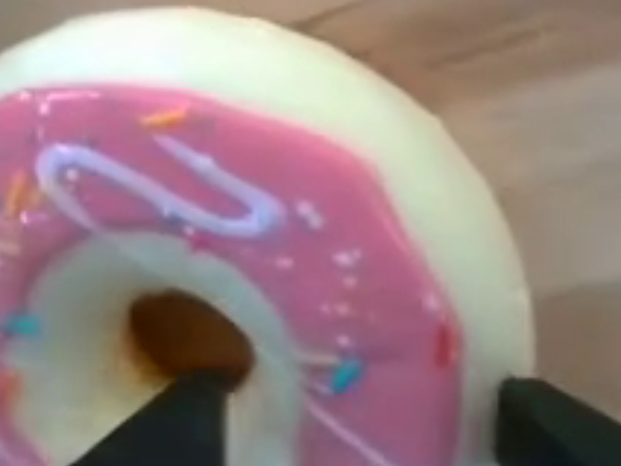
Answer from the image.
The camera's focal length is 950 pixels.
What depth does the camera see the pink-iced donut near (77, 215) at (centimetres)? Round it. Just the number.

10

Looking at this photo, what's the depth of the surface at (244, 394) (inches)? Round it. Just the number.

4

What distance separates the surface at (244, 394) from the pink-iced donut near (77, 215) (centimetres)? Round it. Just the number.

3

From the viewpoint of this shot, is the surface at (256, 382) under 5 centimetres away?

no

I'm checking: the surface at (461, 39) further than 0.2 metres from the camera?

no

